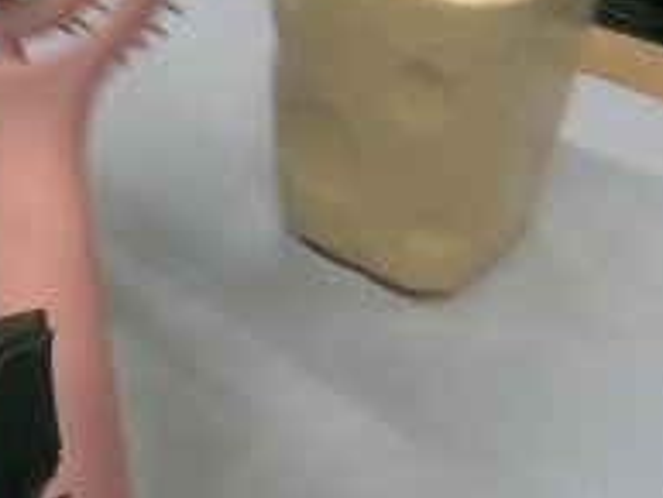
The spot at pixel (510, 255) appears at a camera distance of 11in.
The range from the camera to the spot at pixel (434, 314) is 10in.
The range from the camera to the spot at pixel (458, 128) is 8in.
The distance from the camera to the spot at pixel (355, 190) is 10in.
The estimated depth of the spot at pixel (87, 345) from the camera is 5in.
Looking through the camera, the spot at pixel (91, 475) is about 5in away.
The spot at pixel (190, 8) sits 17in from the camera.
